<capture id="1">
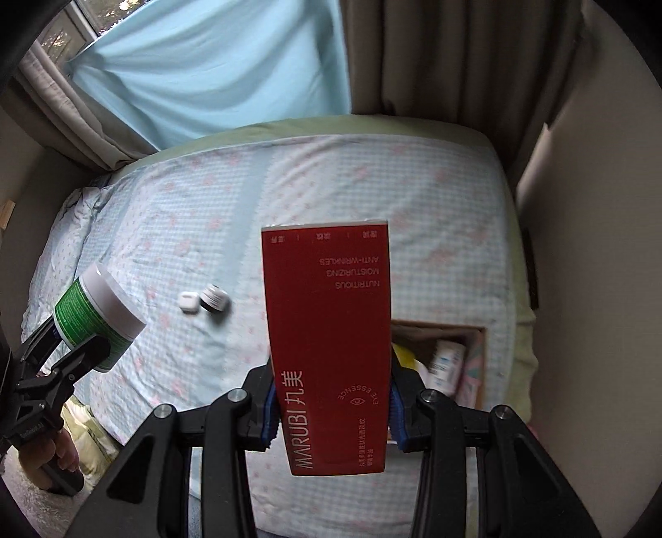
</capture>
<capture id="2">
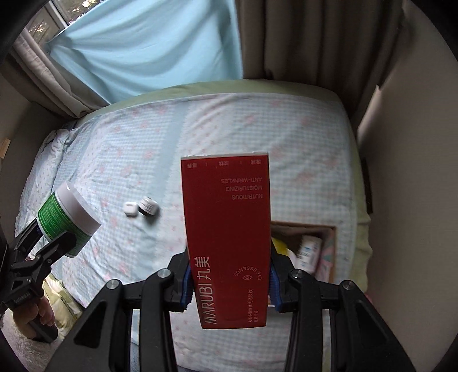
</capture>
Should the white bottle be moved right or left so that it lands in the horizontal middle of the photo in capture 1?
left
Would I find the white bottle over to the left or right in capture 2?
right
